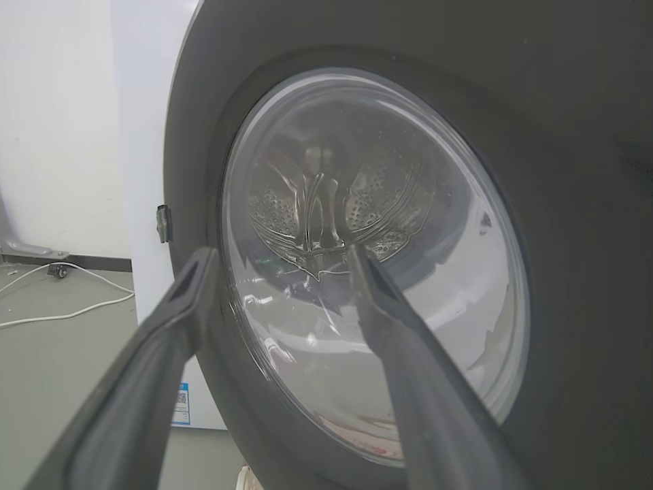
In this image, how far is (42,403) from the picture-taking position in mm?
618

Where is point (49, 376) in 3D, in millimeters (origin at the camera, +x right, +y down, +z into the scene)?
(-620, 299, 679)

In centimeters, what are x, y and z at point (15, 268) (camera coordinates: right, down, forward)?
(-104.7, 8.2, 99.7)

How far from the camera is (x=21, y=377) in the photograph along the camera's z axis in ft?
2.169

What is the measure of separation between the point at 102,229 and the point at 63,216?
0.127m

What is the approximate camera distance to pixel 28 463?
0.515m

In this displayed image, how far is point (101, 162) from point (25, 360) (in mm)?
562

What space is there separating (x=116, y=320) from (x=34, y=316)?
9.01 inches

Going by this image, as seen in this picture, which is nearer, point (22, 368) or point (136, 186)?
point (136, 186)

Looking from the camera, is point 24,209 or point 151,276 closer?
point 151,276

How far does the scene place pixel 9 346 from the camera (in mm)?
730

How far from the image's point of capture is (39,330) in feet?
2.598

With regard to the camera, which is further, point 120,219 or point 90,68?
point 120,219

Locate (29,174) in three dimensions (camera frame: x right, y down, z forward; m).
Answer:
(-0.908, -0.215, 0.905)

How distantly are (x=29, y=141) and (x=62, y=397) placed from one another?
0.739m

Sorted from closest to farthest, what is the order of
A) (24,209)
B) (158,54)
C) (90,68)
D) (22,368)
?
(158,54) → (22,368) → (90,68) → (24,209)

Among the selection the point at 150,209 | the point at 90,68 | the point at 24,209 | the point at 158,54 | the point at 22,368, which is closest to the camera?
the point at 158,54

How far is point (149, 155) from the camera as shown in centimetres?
39.6

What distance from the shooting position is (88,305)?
909 millimetres

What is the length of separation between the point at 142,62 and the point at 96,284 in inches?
35.65

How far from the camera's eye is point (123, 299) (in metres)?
0.955

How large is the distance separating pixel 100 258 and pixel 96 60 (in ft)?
2.019

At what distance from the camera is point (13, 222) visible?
0.960m
